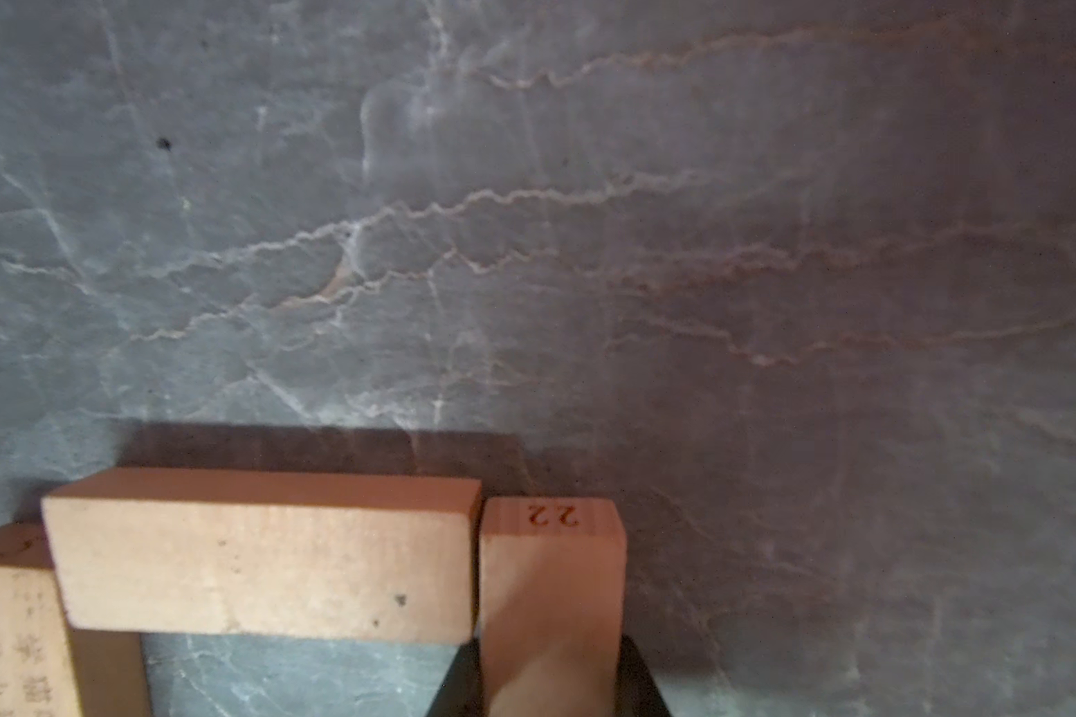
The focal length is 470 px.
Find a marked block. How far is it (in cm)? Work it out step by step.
Location: (551, 544)
Edge pixels: (482, 662), (617, 664)
Size in pixels = √((617 − 482)² + (664 − 662)²) = 135 px
True size ≈ 2.3 cm
Distance from the camera = focal length × true size ÷ size in pixels = 470 × 2.3 ÷ 135 = 8.0 cm
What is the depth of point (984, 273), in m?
0.080
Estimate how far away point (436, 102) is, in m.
0.078
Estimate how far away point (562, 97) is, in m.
0.077
